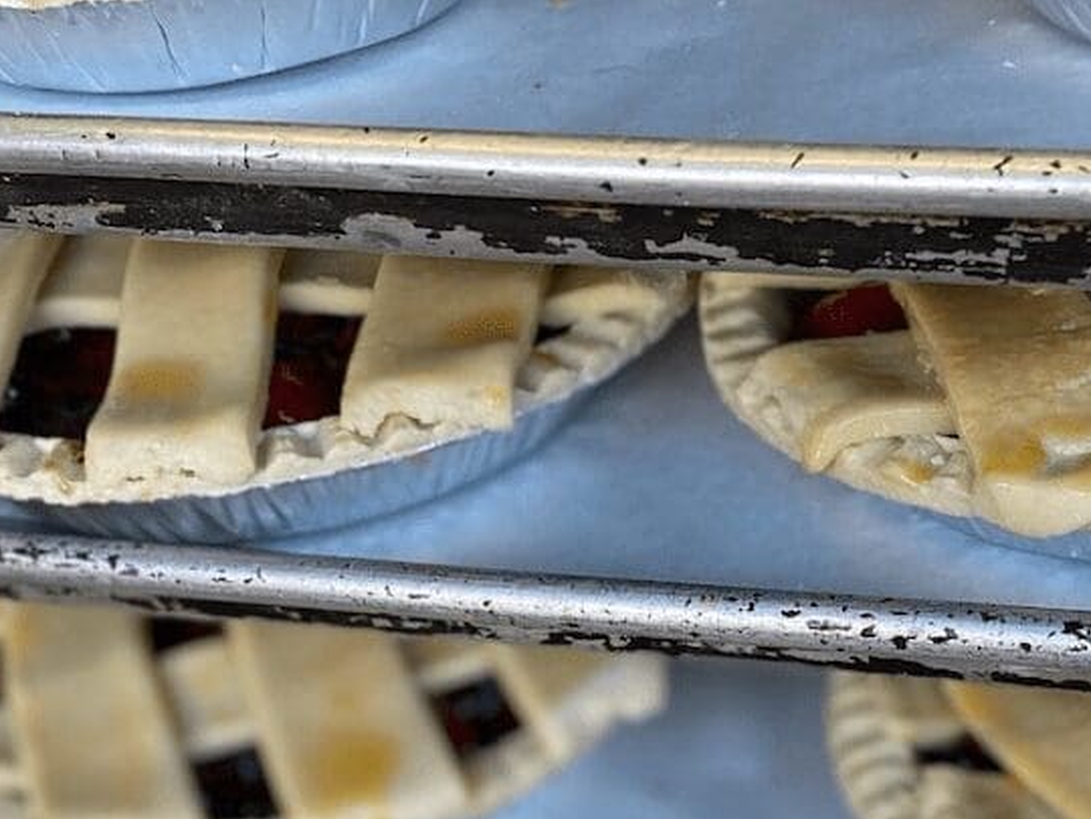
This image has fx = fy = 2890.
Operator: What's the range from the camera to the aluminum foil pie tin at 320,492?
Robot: 0.837 m
